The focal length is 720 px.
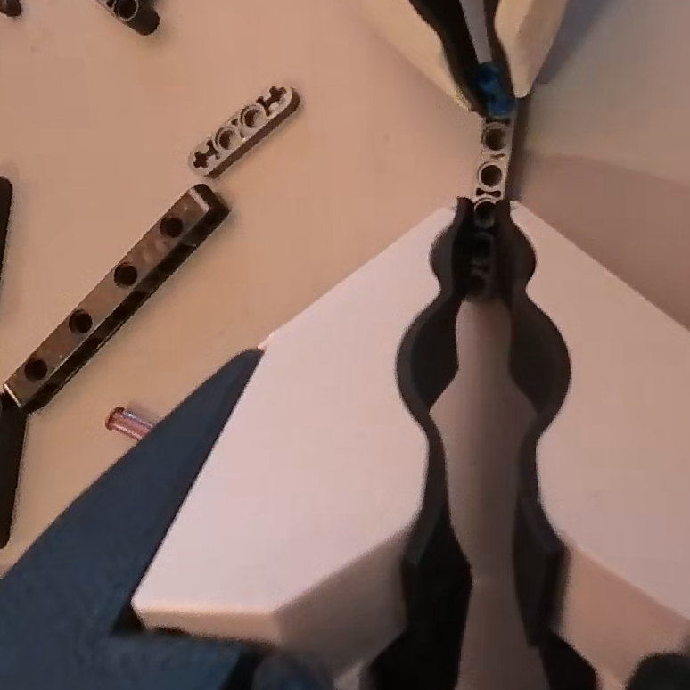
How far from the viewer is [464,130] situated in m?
0.16

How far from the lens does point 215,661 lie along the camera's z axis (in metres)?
0.07

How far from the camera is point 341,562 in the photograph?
71 mm

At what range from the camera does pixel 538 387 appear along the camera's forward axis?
101mm

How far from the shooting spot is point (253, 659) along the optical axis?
2.62 inches

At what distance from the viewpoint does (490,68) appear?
0.14 m
